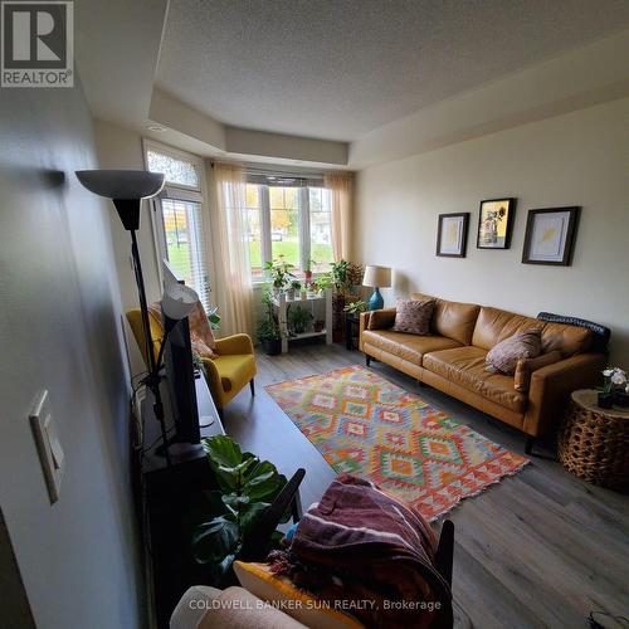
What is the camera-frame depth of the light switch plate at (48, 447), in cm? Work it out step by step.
Edge pixels: (36, 397), (60, 493)
Real span parallel to the image plane ≈ 15.6 cm
Span in the image = √((60 - 36)² + (493 - 397)²) = 99 px
Focal length ≈ 330 px
Distance from the camera = focal length · real span / span in the image = 330 · 15.6 / 99 = 52.0 cm
